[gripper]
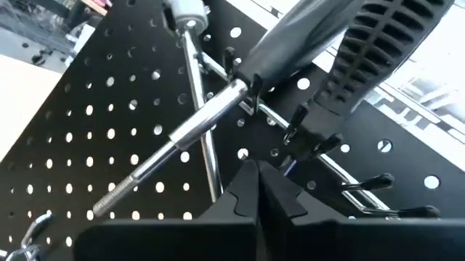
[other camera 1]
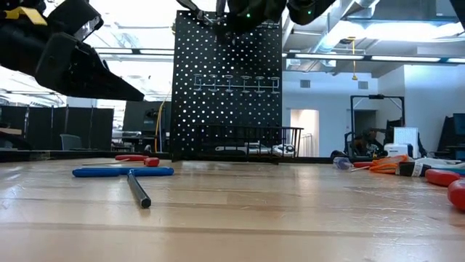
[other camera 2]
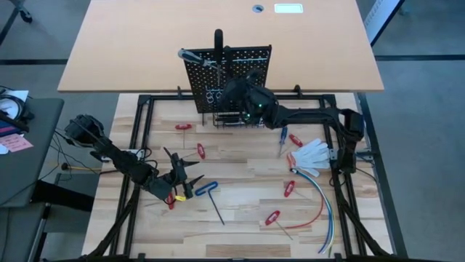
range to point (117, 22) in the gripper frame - 17 cm.
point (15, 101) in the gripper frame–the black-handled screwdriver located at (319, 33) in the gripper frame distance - 82 cm.
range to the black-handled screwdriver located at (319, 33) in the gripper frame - 11 cm.
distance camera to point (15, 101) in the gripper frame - 62 cm.
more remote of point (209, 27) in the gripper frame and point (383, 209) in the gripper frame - Point (209, 27) in the gripper frame.
